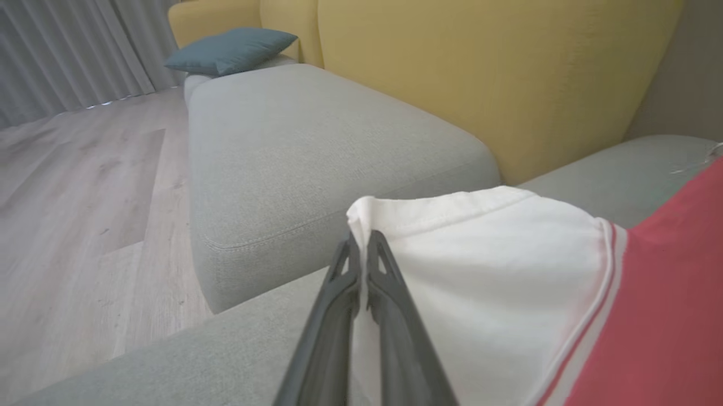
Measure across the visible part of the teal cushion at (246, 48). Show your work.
True size ≈ 62.6 cm
Edge pixels: (169, 67), (295, 36)
Size in pixels = √((295 − 169)² + (67 − 36)²) = 130 px
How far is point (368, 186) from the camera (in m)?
0.43
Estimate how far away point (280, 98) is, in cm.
74.9
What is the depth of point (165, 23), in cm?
247.6
